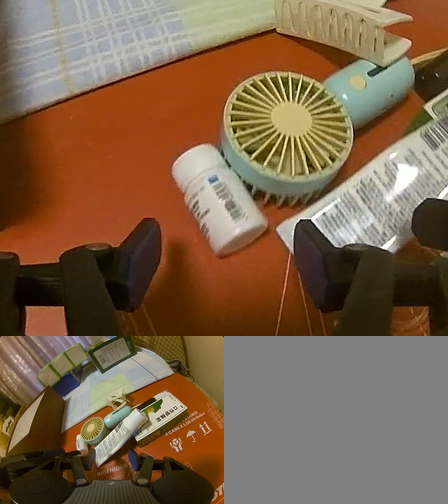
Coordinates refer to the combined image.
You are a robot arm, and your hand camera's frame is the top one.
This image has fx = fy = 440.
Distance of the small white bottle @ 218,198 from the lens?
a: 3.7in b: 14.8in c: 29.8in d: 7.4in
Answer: d
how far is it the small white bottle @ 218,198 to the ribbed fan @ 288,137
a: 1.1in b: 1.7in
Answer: b
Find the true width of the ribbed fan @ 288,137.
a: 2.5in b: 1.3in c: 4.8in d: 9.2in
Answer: a
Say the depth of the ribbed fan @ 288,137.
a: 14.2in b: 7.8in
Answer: b
